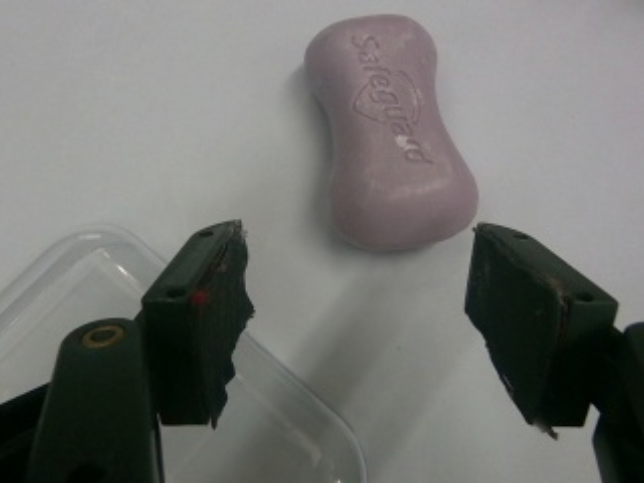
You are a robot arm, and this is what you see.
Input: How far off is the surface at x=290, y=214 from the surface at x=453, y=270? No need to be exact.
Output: Looks like 6 centimetres.
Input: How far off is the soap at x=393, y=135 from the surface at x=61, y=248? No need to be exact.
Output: Looks like 13 centimetres.
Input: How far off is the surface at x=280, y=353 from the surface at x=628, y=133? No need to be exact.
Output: Looks like 16 centimetres.
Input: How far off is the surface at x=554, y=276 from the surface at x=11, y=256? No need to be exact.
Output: Looks like 18 centimetres.
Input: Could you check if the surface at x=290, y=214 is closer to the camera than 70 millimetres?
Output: no
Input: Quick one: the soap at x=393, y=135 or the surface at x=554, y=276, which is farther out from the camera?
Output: The soap at x=393, y=135 is farther.
